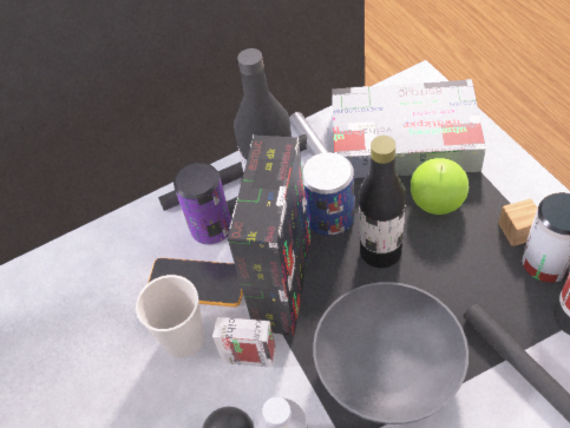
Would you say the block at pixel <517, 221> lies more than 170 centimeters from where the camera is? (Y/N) N.
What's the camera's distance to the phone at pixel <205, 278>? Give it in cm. 100.8 centimeters.
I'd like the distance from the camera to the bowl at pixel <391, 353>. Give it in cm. 91.9 centimeters.
